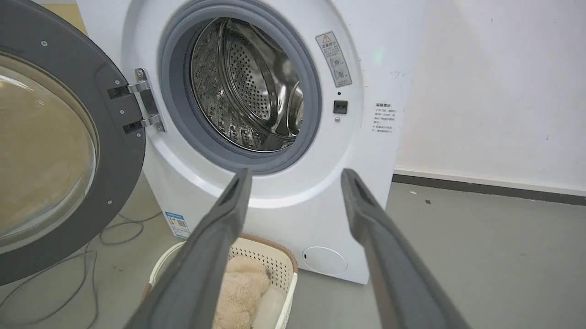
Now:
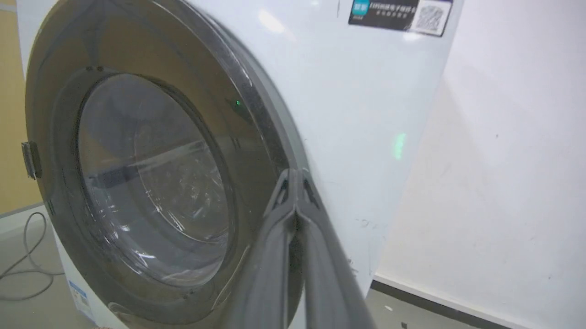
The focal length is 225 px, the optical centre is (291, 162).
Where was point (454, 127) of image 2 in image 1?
[452, 20]
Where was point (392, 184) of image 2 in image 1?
[409, 40]
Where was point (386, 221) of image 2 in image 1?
[408, 67]
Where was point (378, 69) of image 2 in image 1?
out of view
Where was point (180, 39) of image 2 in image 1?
out of view
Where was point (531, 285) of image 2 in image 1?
[532, 149]
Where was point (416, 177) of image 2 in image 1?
[423, 75]
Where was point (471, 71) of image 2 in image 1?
out of view
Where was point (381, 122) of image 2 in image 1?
out of view
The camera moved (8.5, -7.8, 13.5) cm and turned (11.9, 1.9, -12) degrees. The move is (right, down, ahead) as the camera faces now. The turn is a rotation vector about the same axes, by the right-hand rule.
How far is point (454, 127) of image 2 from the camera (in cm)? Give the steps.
In image 1: (452, 20)
Lens distortion: too large to triangulate
Depth ≈ 54.5 cm
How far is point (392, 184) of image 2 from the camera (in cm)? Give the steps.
In image 1: (409, 40)
Lens distortion: small
Without the rotation = (409, 40) rotated by (-11.9, -1.9, 12) degrees = (408, 119)
Disparity in y = 119 - 184 = -65 px
Pixels from centre = 119 - 162 = -43 px
Depth = (focal length · move down - pixels from centre · move ahead) / disparity = (225 · (-7.8) - (-43) · 13.5) / (-65) = (-1755 - (-580.5)) / (-65) = -1174.5 / (-65) = 18.1 cm
